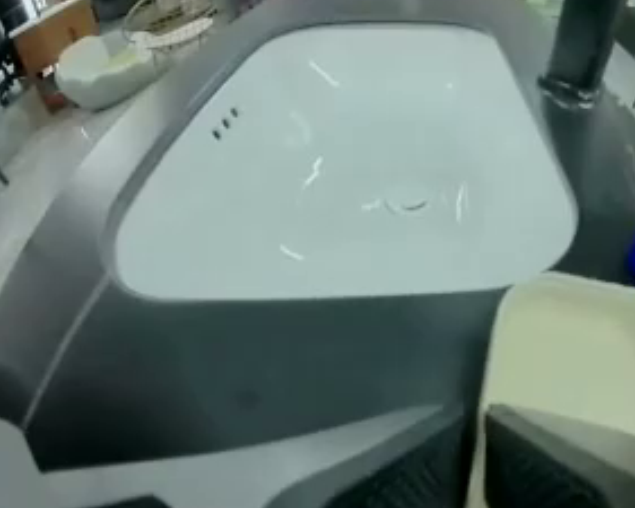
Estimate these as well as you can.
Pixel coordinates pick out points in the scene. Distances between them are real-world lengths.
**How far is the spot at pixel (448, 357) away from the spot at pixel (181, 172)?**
Around 9.4 inches, point to point.

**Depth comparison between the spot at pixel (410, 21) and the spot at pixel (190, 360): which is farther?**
I'd go with the spot at pixel (410, 21).

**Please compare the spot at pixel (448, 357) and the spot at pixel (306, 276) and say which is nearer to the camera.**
I'd say the spot at pixel (448, 357).

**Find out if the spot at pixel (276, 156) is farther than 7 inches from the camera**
Yes.

